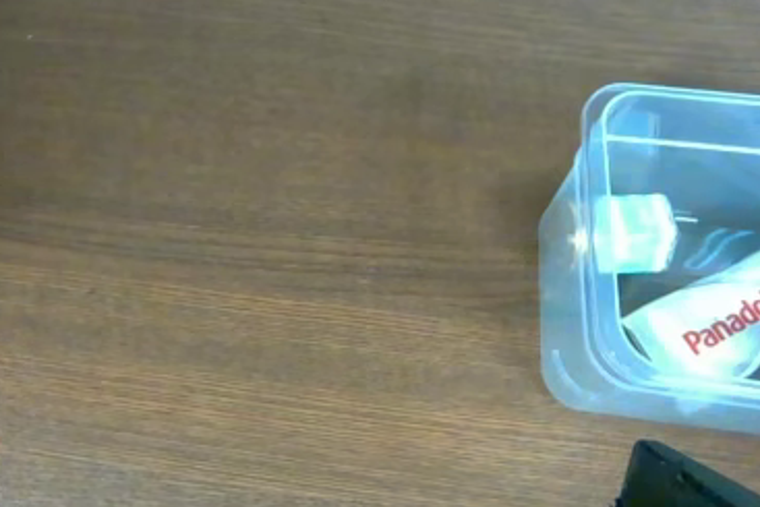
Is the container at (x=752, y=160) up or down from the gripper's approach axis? You'd move down.
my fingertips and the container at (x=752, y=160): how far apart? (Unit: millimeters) 316 mm, roughly.
